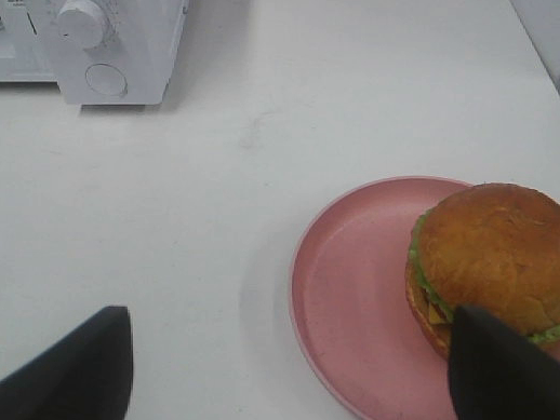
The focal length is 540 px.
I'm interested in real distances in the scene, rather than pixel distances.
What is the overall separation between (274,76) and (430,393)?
0.36 metres

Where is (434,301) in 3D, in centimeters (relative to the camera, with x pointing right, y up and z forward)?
(9.3, -5.6, 32.7)

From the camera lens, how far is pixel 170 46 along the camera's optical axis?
1.780 feet

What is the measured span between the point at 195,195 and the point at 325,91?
0.600 ft

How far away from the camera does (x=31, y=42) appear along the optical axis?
18.50 inches

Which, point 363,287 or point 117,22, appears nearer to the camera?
point 363,287

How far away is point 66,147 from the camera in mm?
507

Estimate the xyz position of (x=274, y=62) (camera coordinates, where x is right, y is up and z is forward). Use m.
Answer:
(-0.006, 0.160, 0.582)

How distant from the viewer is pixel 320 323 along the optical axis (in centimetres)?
37.3

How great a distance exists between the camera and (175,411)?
34.9 centimetres

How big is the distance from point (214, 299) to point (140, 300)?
5.5 cm

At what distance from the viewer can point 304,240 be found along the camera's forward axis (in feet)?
1.28

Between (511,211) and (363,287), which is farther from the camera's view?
(363,287)

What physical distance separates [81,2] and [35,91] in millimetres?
163

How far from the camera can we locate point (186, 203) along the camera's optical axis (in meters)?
0.46

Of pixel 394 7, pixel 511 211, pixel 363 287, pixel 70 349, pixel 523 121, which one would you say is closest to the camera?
pixel 70 349

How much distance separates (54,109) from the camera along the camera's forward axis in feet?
1.77

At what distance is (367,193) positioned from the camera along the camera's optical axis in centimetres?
42.4

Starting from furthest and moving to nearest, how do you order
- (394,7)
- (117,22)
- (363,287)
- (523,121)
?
(394,7) → (523,121) → (117,22) → (363,287)

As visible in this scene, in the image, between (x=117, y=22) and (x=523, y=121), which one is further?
(x=523, y=121)

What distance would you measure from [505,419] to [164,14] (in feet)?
1.66

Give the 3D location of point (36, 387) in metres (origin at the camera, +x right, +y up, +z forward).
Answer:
(-0.036, -0.026, 0.081)

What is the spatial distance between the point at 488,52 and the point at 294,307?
39.0cm
